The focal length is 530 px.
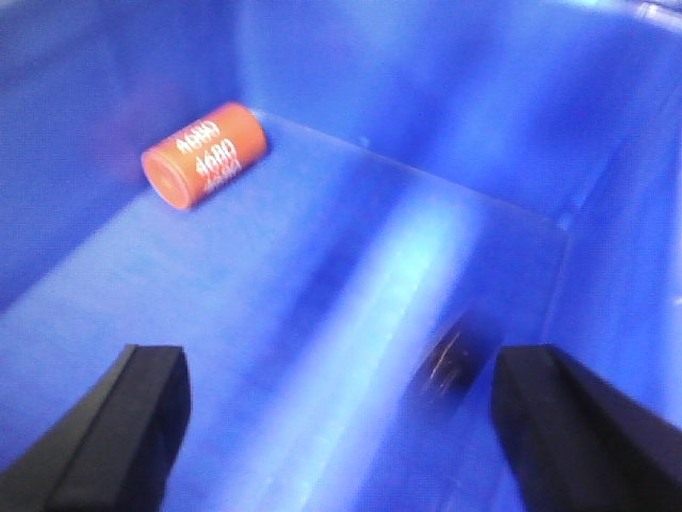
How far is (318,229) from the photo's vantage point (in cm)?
39.0

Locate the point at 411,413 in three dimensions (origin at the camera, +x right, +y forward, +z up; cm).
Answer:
(4.0, 30.6, -10.1)

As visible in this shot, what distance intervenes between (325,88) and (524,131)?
0.507ft

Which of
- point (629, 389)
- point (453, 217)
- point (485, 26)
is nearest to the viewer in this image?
point (629, 389)

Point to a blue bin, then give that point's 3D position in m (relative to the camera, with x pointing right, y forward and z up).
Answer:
(352, 97), at (0.008, 0.415, 0.111)

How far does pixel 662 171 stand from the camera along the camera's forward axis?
276 millimetres

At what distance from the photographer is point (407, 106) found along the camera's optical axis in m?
0.401

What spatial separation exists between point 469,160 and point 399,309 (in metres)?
0.133

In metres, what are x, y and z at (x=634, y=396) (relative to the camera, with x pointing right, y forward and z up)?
(0.113, 0.206, -0.061)

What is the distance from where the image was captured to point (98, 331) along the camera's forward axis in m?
0.334

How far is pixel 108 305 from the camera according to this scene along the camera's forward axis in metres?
0.345

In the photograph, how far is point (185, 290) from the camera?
0.353 metres

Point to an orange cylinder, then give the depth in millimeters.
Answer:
(201, 155), 389 millimeters

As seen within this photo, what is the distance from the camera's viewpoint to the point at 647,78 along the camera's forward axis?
32.0 centimetres

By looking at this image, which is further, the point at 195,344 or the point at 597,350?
the point at 195,344

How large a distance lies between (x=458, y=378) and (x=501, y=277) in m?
0.092

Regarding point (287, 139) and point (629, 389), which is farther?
point (287, 139)

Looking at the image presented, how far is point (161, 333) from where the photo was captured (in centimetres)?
31.6

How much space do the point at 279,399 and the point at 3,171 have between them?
19.1 cm
